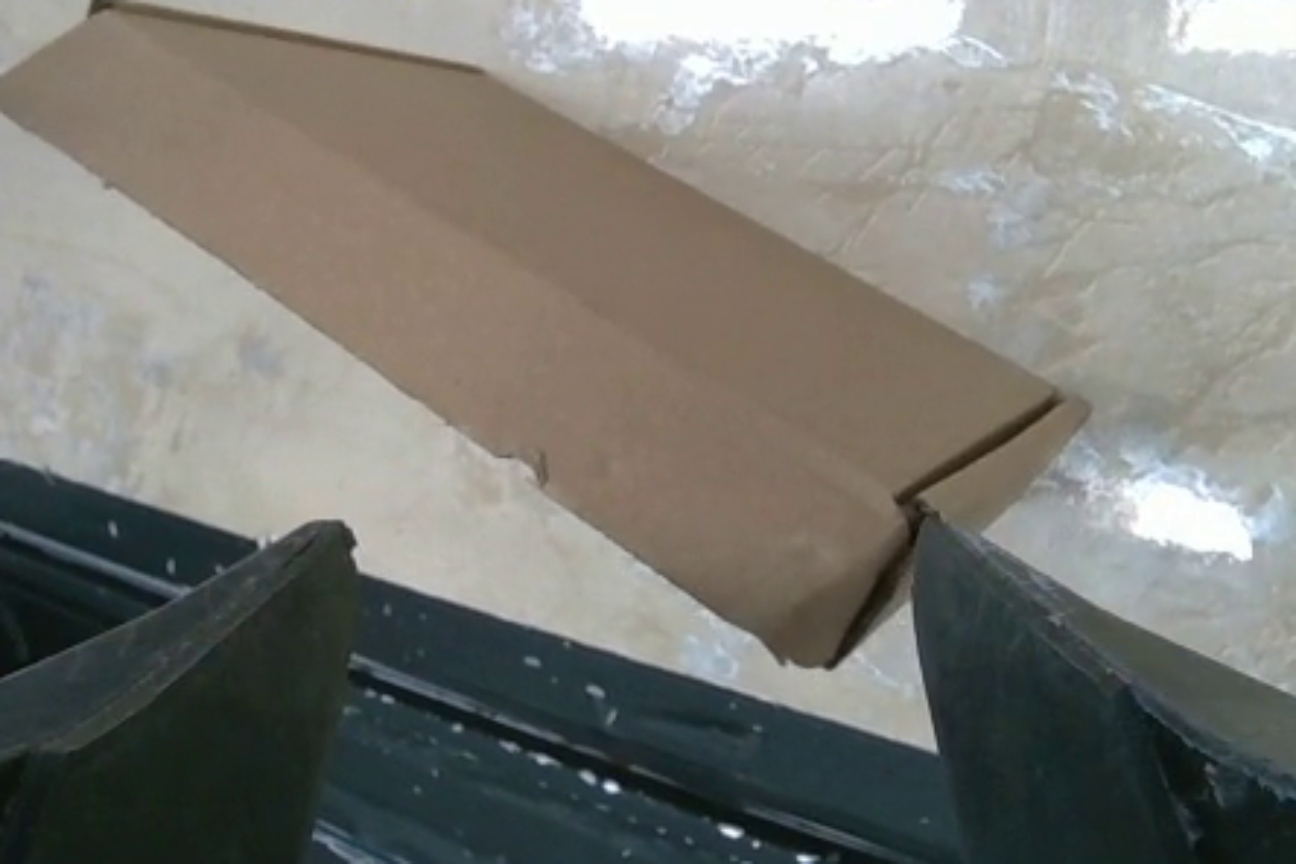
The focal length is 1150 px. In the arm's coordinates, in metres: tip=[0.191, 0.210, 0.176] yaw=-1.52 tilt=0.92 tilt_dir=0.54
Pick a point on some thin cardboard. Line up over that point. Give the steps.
Thin cardboard: pixel (748, 415)
Where the gripper would land: (710, 516)
Offset right in the picture: about 0.000 m
Offset up in the picture: about 0.013 m
Picture right, in the arm's axes = (cos(yaw), sin(yaw)) = (cos(-1.52), sin(-1.52)) = (0.051, -0.999)
Picture up, in the arm's axes = (-sin(yaw), cos(yaw)) = (0.999, 0.051)
Move = offset right * picture right + offset up * picture up = 0.000 * (0.051, -0.999) + 0.013 * (0.999, 0.051) = (0.013, 0.001) m
Goal = tip + move = (0.191, 0.210) + (0.013, 0.001) = (0.204, 0.211) m
Length of the move = sqrt(0.013^2 + 0.001^2) = 0.013 m
Lined up already (within 0.02 m)? 0.013 < 0.02, so yes
